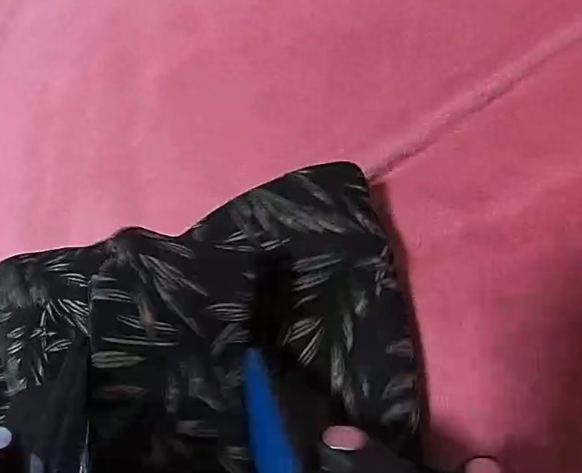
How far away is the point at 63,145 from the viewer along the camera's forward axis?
0.271 metres

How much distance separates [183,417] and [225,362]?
0.67 inches

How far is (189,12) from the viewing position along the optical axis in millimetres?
222

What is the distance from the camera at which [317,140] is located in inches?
5.85

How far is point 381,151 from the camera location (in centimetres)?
13.3

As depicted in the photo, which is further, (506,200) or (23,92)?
(23,92)

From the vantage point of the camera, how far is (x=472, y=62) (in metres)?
0.122

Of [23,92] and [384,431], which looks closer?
[384,431]

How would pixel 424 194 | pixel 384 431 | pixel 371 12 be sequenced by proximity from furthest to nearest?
pixel 371 12 → pixel 424 194 → pixel 384 431

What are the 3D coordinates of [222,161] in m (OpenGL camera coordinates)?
(-0.024, 0.027, -0.173)

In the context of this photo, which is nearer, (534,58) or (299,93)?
(534,58)

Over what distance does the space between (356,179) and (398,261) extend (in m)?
0.023

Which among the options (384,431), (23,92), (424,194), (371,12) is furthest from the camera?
(23,92)

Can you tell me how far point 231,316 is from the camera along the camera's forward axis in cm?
11.4

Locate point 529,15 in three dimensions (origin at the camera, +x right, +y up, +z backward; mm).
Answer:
(70, 59, -113)

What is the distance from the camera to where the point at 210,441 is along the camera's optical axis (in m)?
0.107

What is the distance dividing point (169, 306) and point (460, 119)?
0.089 metres

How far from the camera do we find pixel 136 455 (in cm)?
10.4

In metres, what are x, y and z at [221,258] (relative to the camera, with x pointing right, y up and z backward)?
(-0.018, -0.006, -0.121)

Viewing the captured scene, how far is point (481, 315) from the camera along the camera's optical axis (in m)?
0.102

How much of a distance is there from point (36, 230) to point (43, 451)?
0.226 meters

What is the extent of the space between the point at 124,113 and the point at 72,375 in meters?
0.172

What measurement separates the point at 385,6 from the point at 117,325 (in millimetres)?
128
